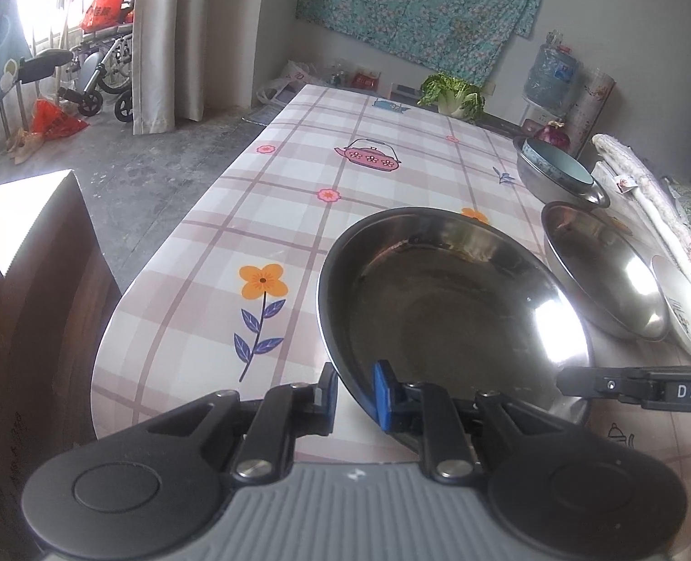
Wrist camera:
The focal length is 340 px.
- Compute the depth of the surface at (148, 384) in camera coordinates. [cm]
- 15.6 cm
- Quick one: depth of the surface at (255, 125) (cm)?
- 140.8 cm
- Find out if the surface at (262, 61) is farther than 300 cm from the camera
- nope
